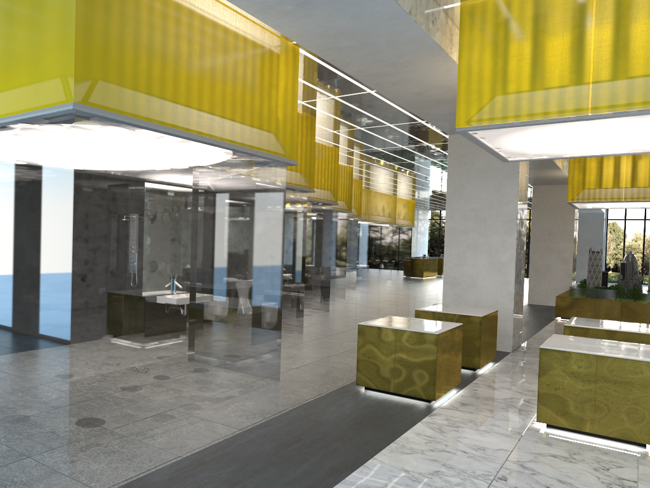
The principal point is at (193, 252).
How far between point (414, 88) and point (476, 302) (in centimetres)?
634

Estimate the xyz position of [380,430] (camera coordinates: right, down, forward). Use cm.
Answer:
(251, 240, 729)

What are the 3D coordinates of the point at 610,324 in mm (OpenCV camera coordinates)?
(7714, 1332, 10014)

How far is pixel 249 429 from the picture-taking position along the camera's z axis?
283 inches

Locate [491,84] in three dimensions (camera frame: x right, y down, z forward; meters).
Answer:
(4.06, -2.27, 7.36)

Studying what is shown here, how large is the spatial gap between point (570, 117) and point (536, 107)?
16.0 inches

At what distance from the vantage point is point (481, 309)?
11850 mm

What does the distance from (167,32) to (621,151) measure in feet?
25.4

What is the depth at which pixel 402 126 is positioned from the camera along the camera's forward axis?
15.6 meters

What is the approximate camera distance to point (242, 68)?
8.26 m

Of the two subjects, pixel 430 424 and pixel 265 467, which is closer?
pixel 265 467

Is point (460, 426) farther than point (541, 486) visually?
Yes

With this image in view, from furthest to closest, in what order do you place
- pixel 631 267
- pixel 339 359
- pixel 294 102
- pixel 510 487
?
pixel 631 267
pixel 339 359
pixel 294 102
pixel 510 487

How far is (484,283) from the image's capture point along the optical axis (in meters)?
13.4

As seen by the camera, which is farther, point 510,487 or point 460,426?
point 460,426

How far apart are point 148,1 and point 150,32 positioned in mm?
370

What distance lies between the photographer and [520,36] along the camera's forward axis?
23.4ft

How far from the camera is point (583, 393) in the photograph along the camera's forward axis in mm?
7198

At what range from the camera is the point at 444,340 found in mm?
8682

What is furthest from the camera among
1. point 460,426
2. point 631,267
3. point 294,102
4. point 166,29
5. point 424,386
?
point 631,267

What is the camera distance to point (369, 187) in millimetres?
32771

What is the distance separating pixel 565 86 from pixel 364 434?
5.11m

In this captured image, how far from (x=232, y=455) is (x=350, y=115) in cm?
1080
